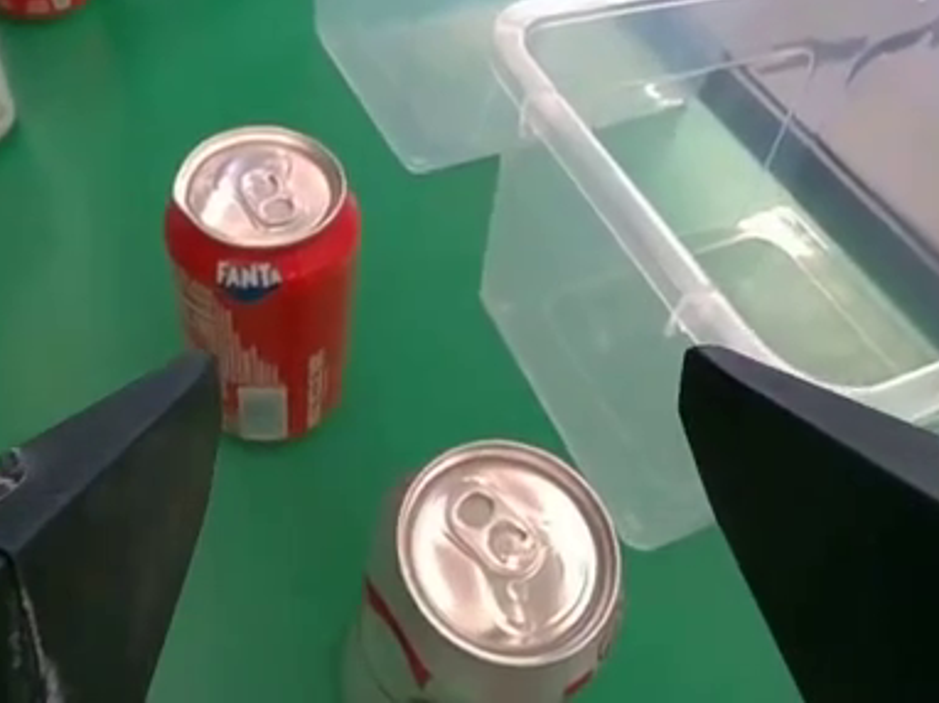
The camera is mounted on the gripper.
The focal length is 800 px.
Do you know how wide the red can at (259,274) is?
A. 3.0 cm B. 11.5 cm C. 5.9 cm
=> C
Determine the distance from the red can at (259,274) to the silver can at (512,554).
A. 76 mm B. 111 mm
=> B
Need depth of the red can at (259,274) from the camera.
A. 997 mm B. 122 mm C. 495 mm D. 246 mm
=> D
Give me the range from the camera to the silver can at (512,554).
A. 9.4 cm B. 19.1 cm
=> B
